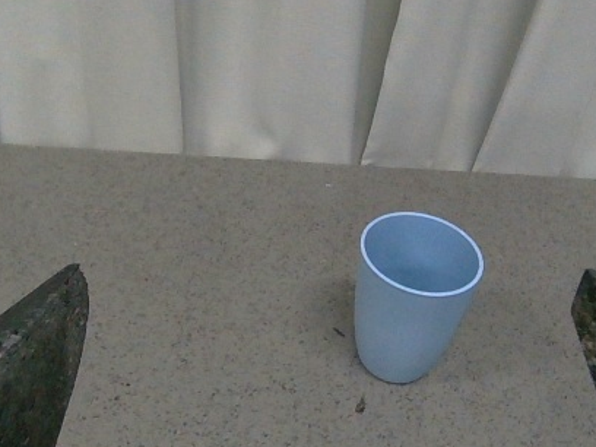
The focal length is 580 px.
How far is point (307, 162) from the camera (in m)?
0.66
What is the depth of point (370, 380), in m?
0.41
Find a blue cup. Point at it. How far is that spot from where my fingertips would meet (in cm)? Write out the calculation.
Where the fingertips would meet: pixel (319, 289), depth: about 10.2 cm
Blue cup: pixel (418, 294), depth: about 33.7 cm
Ahead = object depth - fingertip depth = 33.7 - 10.2 = 23.5 cm
Right of the fingertips: about 8.2 cm
Down from the fingertips: about 4.5 cm
Distance = sqrt(ahead^2 + right^2 + down^2) = sqrt(23.5^2 + 8.2^2 + 4.5^2) = 25.3 cm
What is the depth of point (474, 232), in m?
0.56
